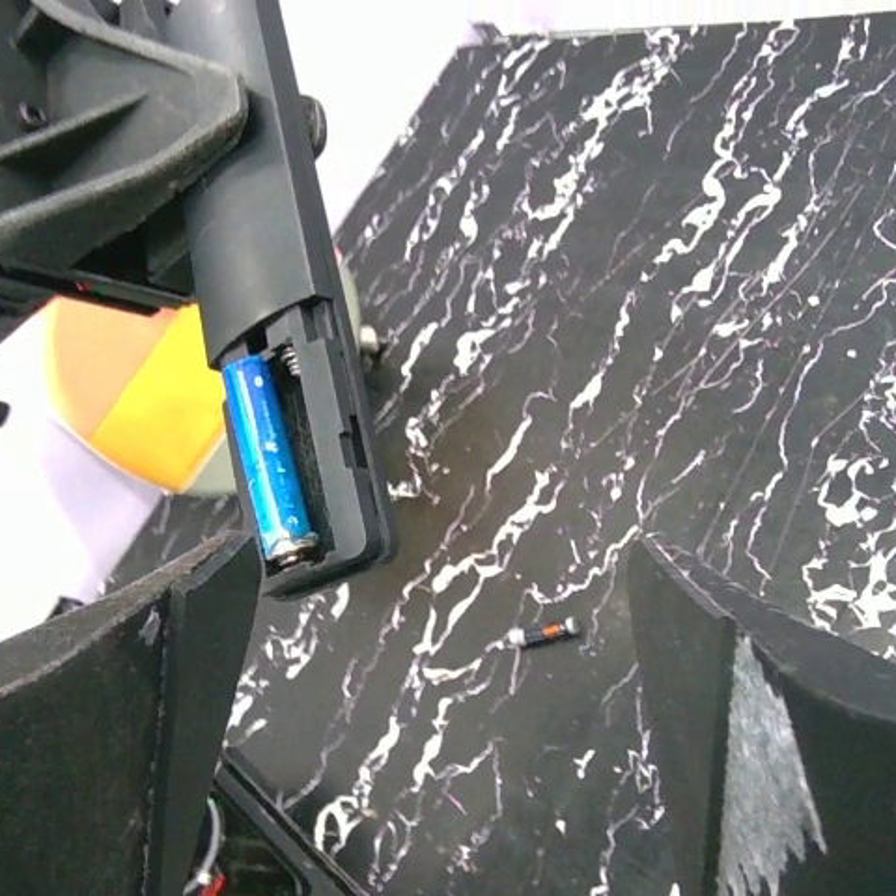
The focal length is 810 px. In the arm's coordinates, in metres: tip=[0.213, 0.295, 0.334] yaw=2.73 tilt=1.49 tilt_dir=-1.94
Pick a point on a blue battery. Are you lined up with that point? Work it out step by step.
Blue battery: pixel (290, 540)
Going straight down, the gripper lands at: (813, 825)
Error right in the picture ≈ -0.030 m
Error up in the picture ≈ 0.008 m
Picture right, in the arm's axes = (cos(yaw), sin(yaw)) = (cos(2.73), sin(2.73)) = (-0.916, 0.400)
Picture up, in the arm's axes = (-sin(yaw), cos(yaw)) = (-0.400, -0.916)
Move = error right × picture right + error up × picture up = -0.030 × (-0.916, 0.400) + 0.008 × (-0.400, -0.916) = (0.024, -0.019) m
Target = tip + move = (0.213, 0.295) + (0.024, -0.019) = (0.237, 0.276) m
Length of the move = √(0.024² + (-0.019)²) = 0.031 m
Lined up (within 0.02 m)? 0.031 ≥ 0.02, so no
